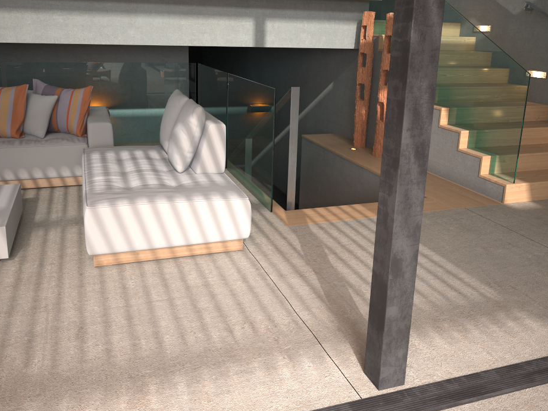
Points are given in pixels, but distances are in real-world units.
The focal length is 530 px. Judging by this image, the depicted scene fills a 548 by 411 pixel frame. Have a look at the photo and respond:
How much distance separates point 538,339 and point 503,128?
2.52 meters

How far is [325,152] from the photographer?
6.58 metres

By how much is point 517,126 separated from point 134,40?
3.88 meters

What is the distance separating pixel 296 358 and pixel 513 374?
3.05ft

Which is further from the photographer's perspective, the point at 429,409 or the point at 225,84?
the point at 225,84

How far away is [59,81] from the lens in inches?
230

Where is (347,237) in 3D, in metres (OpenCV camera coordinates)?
(0.52, 0.22, 3.75)

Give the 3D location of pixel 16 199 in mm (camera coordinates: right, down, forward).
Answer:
(-1779, -42, 3631)

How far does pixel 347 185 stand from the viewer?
20.0 ft

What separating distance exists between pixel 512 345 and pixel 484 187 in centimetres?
252

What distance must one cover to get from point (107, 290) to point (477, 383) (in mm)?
1888

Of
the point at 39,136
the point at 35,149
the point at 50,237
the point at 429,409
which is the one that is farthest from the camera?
the point at 39,136

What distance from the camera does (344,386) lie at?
2.23m

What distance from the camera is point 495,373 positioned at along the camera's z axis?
2334 millimetres

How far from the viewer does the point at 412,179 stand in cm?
194

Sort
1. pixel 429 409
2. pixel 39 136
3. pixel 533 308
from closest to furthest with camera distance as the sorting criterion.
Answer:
pixel 429 409 → pixel 533 308 → pixel 39 136

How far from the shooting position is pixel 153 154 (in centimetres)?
428

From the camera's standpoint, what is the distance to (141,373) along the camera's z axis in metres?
2.26

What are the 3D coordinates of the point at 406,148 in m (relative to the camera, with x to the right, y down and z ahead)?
(0.48, -0.20, 1.89)

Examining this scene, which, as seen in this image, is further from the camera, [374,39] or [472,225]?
[374,39]

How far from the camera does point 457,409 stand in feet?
7.06

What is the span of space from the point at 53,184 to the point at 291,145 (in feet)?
6.97

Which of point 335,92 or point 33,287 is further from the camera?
point 335,92
